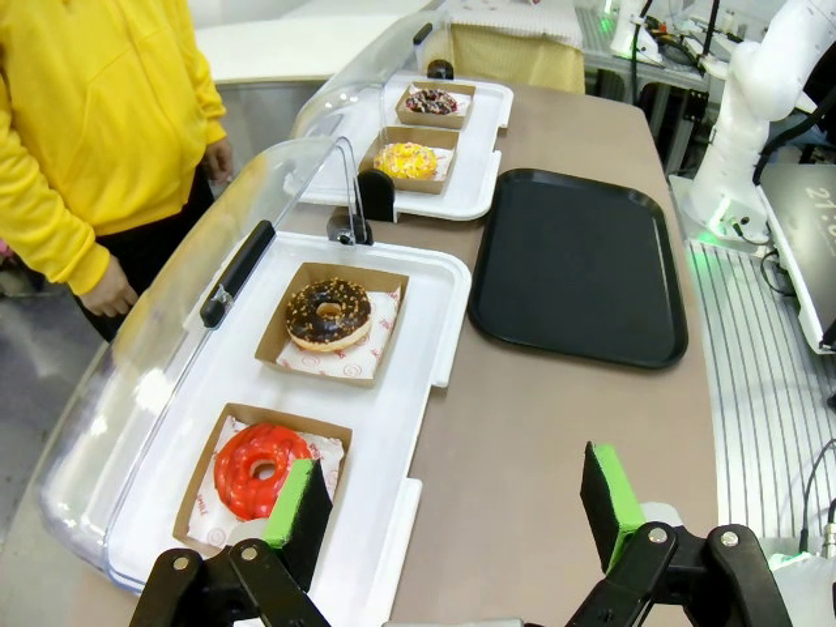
- teleop here, will the chocolate donut at <329, 314> fit between the pads at 4 centimetres open?
= nope
- The black tray or the chocolate donut at <329, 314>: which one is farther away from the camera?
= black tray
- At what distance from the camera does the red-glazed donut at <263, 444> appear in cm? Number only.
= 39.5
- How far is the shallow brown cardboard holder at <248, 414> from me, looking through this camera in cm? Number only.
= 42.8
